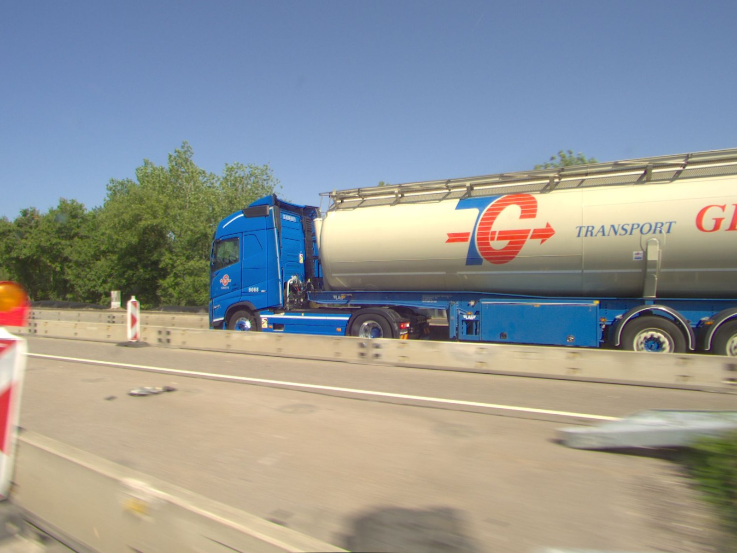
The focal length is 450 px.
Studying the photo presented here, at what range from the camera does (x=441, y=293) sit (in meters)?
10.3

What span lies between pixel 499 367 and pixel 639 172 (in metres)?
4.47

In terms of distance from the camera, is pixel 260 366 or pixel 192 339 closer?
pixel 260 366

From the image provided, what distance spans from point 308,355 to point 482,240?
4.38 metres

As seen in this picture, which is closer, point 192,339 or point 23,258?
point 192,339

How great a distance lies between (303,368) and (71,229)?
37139 millimetres

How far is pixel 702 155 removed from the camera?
8167mm

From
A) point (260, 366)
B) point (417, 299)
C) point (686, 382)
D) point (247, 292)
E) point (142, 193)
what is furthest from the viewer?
point (142, 193)

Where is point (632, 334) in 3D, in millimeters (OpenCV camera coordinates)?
(4967, 1058, 8844)

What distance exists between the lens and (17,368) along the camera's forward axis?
294 cm

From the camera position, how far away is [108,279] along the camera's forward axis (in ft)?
117

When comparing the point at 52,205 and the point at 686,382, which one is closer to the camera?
the point at 686,382

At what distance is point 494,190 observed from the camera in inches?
391

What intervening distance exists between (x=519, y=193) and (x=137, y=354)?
919 cm

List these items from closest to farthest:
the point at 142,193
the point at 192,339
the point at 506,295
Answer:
the point at 506,295, the point at 192,339, the point at 142,193

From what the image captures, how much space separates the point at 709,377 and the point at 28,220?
1860 inches

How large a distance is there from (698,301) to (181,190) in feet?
112

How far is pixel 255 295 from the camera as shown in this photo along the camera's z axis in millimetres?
11827

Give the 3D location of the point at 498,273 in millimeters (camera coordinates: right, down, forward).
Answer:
(2663, -64, 9524)

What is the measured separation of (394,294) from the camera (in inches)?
426

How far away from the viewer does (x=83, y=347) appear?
11.4 metres

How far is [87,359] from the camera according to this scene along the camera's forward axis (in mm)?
9385

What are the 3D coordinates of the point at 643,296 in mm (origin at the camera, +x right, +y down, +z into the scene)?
(5258, 375, 9003)
